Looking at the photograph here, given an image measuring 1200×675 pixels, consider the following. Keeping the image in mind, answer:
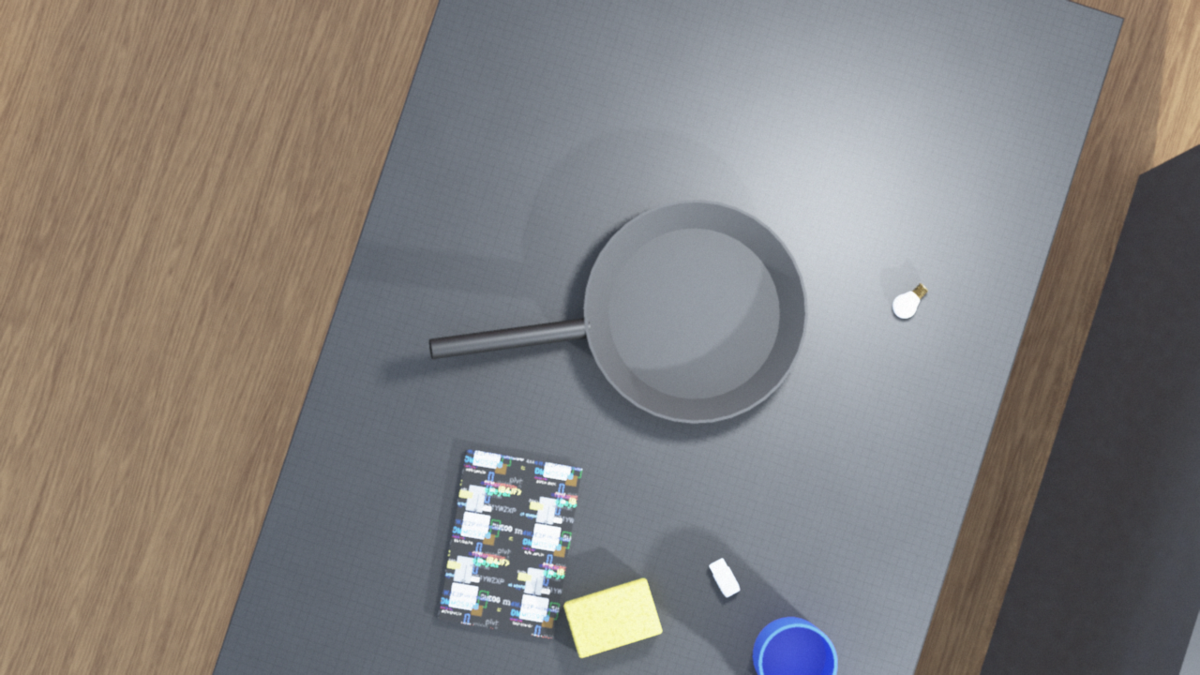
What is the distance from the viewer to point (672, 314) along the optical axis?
247.3 centimetres

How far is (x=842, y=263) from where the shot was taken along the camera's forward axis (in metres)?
2.480

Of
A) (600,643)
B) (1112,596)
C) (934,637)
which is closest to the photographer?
(600,643)

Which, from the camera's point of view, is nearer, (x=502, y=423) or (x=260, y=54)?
(x=502, y=423)

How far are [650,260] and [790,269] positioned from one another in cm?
15.5

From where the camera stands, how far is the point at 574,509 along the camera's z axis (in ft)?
8.060

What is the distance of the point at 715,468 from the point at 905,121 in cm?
43.2

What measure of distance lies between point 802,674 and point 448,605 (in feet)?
1.278

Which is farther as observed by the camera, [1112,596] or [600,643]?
[1112,596]

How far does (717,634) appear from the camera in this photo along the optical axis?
2460 millimetres

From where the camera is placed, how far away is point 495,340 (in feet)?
7.917

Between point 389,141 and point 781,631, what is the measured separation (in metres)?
1.224

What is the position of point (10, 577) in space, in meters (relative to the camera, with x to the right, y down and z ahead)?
(-0.869, 0.355, 3.354)

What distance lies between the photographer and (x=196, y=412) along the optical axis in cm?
336.6

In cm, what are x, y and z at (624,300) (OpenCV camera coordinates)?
(2.7, -4.0, 247.4)

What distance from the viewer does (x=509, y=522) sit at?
245.6 centimetres

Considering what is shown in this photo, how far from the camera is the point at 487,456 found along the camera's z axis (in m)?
2.460

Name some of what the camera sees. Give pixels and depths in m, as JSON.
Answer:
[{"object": "bulb", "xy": [908, 301], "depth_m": 2.454}, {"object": "plug", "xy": [724, 577], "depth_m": 2.448}]
